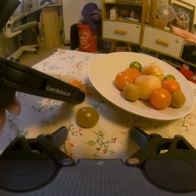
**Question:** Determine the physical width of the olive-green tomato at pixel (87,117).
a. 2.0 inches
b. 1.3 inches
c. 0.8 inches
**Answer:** b.

